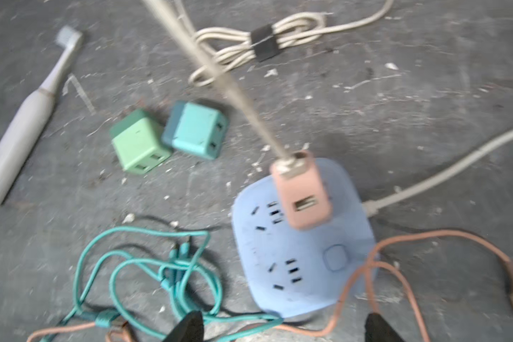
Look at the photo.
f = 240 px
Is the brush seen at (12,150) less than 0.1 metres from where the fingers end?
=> No.
